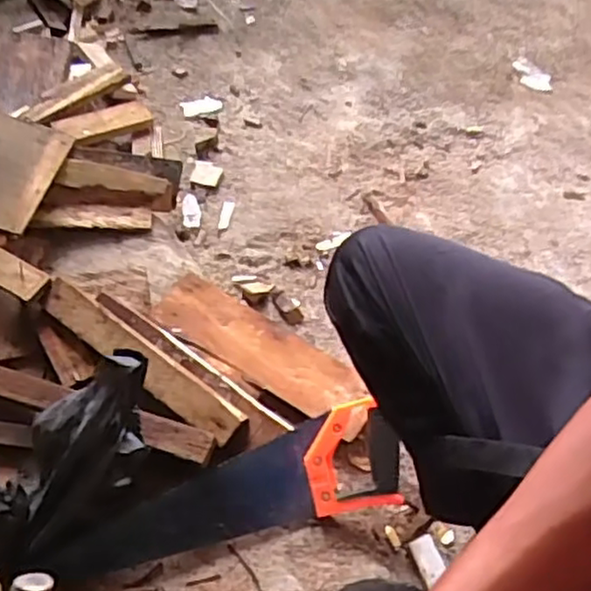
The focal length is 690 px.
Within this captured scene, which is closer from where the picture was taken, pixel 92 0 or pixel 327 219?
pixel 327 219

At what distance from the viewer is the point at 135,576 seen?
2.378 ft

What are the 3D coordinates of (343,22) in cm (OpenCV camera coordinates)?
(10.0, -57.9, 144.8)

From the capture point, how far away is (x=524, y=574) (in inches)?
15.04

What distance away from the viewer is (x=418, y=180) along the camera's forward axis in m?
1.15

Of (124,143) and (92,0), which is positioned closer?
(124,143)

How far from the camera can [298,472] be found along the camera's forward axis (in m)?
0.80

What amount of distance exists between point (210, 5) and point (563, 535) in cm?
134.2

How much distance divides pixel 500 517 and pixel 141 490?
0.45 meters

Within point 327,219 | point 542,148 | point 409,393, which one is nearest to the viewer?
point 409,393

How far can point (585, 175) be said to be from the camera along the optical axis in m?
1.15

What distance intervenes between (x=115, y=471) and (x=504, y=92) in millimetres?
980

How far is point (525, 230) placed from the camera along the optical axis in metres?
1.08

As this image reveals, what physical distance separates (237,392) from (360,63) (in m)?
0.79

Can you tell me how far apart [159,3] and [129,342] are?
0.93 meters

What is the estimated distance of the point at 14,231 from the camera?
931 millimetres

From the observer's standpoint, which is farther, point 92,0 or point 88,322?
point 92,0

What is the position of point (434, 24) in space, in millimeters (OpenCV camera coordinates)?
(289, -569, 1439)

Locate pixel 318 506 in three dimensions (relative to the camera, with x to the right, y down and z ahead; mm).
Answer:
(25, 231, 764)

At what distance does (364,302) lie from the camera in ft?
2.16

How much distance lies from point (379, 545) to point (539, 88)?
0.90m

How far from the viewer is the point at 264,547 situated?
2.442 feet

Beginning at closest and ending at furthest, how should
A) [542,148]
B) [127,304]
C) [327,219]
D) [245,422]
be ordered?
[245,422], [127,304], [327,219], [542,148]
